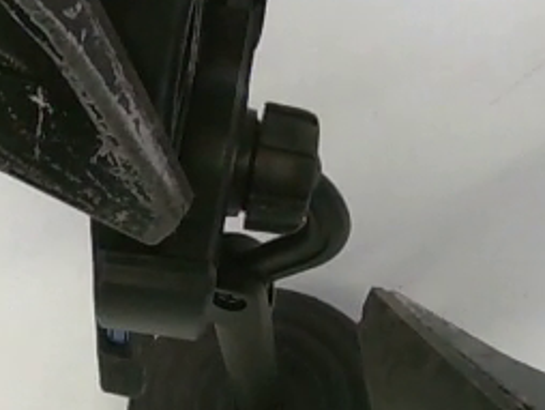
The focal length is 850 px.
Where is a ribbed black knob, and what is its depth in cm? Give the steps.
Position in the image: (280, 155)
Edges: (273, 233), (291, 108)
Apparent span = √((291 - 273)² + (233 - 108)²) = 126 px
True span ≈ 2.6 cm
Depth = focal length · true span / apparent span = 850 · 2.6 / 126 = 17.5 cm
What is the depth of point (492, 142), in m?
0.402
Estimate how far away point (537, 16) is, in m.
0.434
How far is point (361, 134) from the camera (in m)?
0.418
